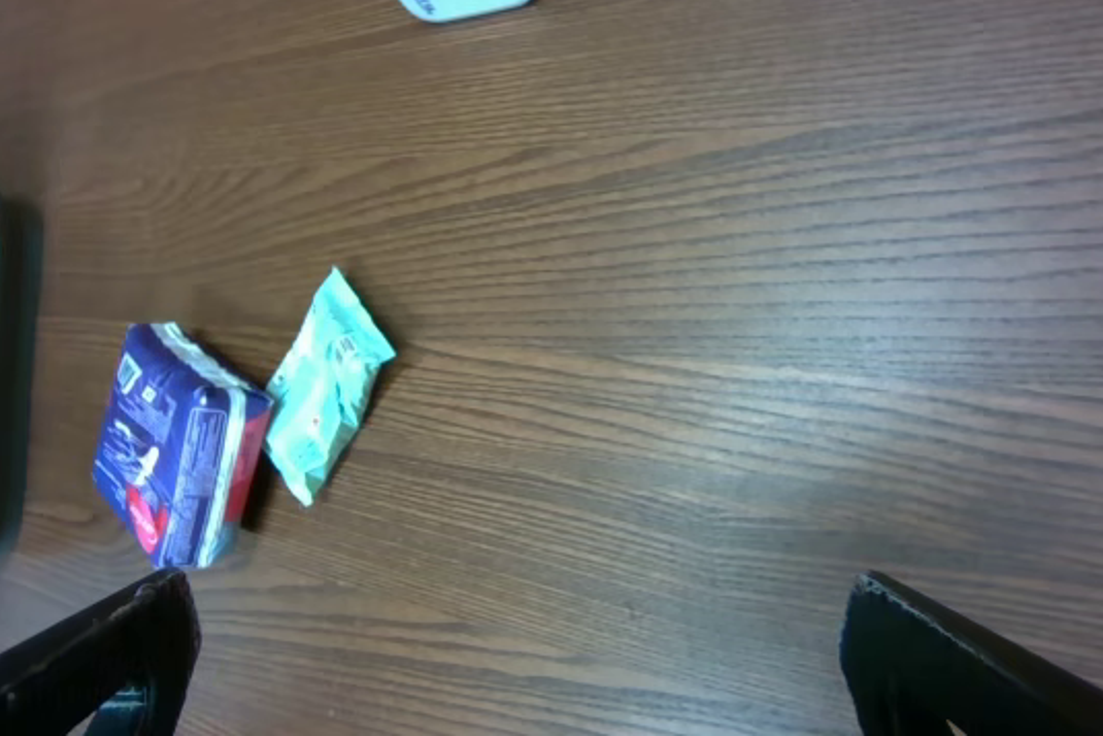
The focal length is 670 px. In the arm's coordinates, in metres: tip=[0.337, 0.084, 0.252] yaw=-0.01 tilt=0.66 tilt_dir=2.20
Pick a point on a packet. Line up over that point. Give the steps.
Packet: at (322, 382)
Spot straight below the gripper: (740, 474)
Error right in the picture ≈ -0.246 m
Error up in the picture ≈ 0.049 m
Picture right, in the arm's axes = (cos(yaw), sin(yaw)) = (cos(-0.01), sin(-0.01)) = (1.000, -0.010)
Picture up, in the arm's axes = (-sin(yaw), cos(yaw)) = (0.010, 1.000)
Move = error right * picture right + error up * picture up = -0.246 * (1.000, -0.010) + 0.049 * (0.010, 1.000) = (-0.246, 0.051) m
New position = tip + move = (0.337, 0.084) + (-0.246, 0.051) = (0.091, 0.135) m
Length of the move = sqrt((-0.246)^2 + 0.051^2) = 0.251 m
Lined up already (within 0.02 m)? 0.251 >= 0.02, so no
